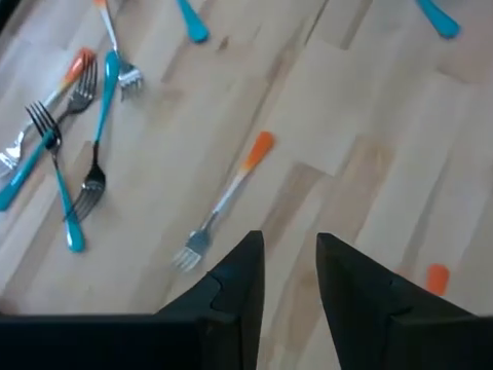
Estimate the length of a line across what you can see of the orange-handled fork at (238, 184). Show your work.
Real span ≈ 16.4 cm
Opposite edges: (180, 268), (273, 135)
Span in the image = √((273 − 180)² + (268 − 135)²) = 162 px
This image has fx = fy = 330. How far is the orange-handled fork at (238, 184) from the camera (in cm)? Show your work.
Depth = focal length × real span ÷ span in the image = 330 × 16.4 ÷ 162 = 33.4 cm
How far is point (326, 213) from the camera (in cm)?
32.4
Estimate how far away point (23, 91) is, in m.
0.395
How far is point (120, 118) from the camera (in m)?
0.371
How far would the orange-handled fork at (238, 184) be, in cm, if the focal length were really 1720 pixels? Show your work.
Depth = focal length × real span ÷ span in the image = 1720 × 16.4 ÷ 162 = 174.1 cm
